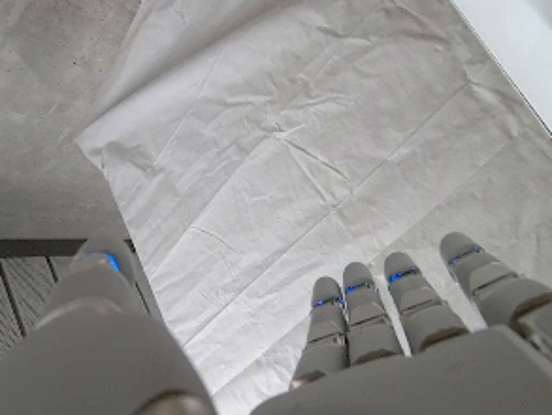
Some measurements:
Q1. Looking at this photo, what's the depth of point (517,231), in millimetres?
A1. 649 mm

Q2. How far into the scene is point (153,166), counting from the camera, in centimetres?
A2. 105.6 cm

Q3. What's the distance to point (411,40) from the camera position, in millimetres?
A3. 751 mm

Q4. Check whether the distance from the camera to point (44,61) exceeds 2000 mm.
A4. no

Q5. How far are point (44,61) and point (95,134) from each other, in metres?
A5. 0.228 m

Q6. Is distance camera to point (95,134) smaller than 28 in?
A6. no

